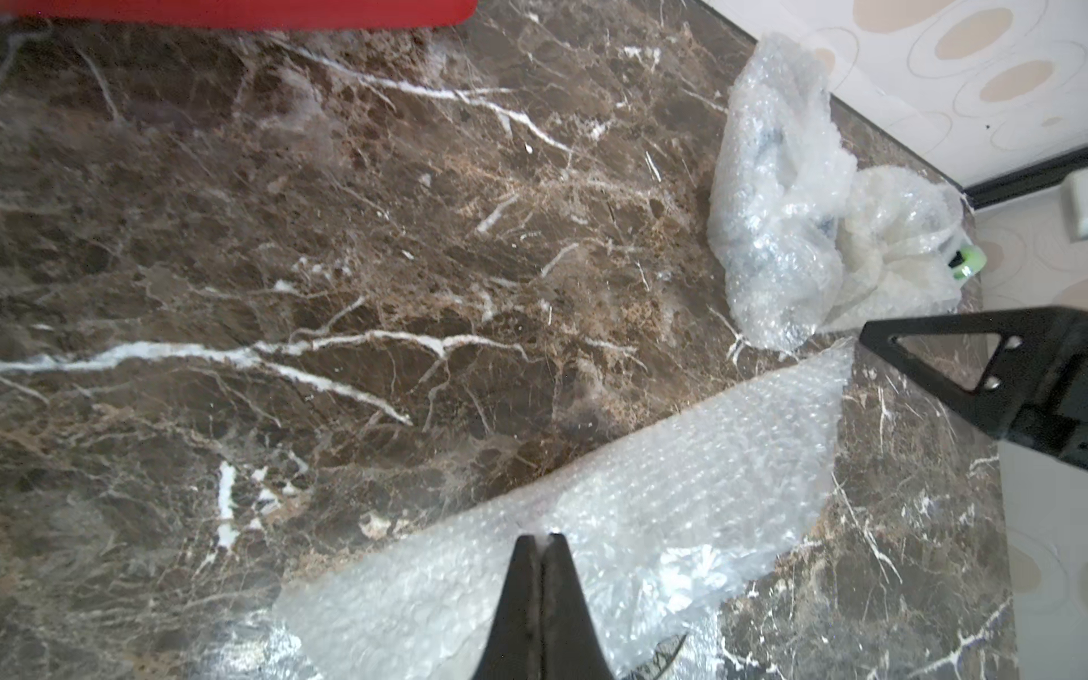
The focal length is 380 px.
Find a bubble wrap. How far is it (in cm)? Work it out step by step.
Pixel: (783, 173)
Endpoints: (713, 184), (847, 200)
Apparent size = √((847 - 713)² + (200 - 184)²) = 135 px
Actual size ≈ 10.8 cm
Distance = focal length × actual size / apparent size = 380 × 10.8 / 135 = 30.4 cm
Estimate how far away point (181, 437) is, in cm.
18.6
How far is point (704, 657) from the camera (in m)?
0.29
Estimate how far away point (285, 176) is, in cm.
21.8
